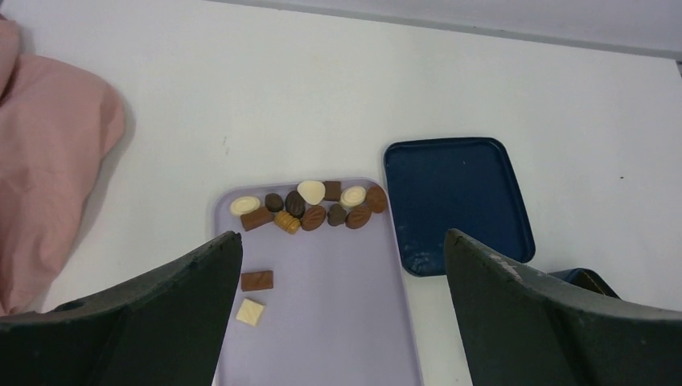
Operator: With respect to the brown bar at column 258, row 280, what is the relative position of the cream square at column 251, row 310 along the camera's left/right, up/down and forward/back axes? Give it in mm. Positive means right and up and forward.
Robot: [-5, -31, -12]
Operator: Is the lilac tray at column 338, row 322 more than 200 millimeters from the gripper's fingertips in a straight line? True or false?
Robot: True.
